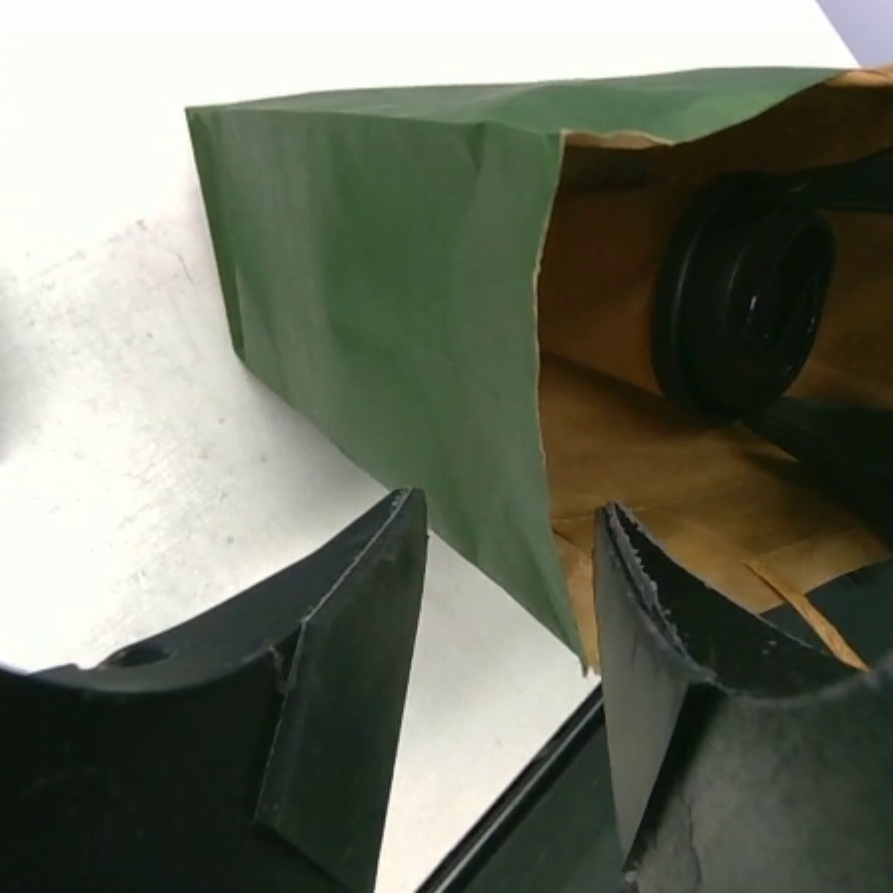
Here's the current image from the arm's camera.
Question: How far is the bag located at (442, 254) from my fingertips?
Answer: 50 millimeters

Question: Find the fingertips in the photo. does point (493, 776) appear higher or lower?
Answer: lower

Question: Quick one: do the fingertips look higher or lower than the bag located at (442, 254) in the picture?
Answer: lower

